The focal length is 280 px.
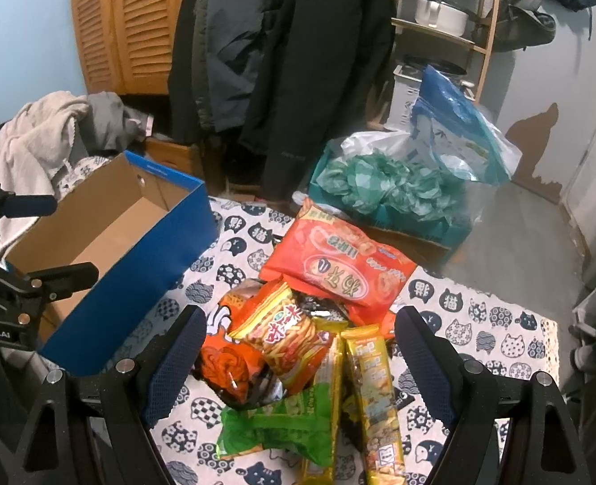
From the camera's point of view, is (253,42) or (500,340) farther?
(253,42)

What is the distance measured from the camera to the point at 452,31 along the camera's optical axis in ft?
1.534

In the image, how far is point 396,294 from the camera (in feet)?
0.937

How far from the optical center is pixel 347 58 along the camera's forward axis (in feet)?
1.329

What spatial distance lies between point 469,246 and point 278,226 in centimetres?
86.6

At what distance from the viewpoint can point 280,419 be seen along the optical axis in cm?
20.4

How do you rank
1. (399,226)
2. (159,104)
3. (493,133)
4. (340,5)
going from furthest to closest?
(159,104) > (399,226) > (340,5) > (493,133)

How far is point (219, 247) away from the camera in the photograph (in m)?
0.407

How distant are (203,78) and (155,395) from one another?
0.693m

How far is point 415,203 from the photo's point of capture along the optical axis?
0.445m

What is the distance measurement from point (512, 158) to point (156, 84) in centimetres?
98.5

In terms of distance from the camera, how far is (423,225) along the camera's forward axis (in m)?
0.489

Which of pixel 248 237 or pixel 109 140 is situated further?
pixel 109 140

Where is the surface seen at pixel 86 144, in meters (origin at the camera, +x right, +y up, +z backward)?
(-0.740, 0.336, -0.703)

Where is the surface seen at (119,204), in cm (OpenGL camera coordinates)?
(-34.4, 7.1, -45.0)

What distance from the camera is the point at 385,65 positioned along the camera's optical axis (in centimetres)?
55.9

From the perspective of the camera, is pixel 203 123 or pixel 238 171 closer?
pixel 203 123

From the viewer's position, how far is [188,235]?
0.361 metres

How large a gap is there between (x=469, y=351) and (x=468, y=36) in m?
0.782

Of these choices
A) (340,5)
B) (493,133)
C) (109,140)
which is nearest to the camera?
(493,133)

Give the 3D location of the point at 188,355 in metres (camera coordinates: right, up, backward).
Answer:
(-0.042, -0.043, -0.093)

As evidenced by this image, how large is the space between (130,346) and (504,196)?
1641 mm

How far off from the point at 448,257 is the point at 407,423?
39.3 centimetres
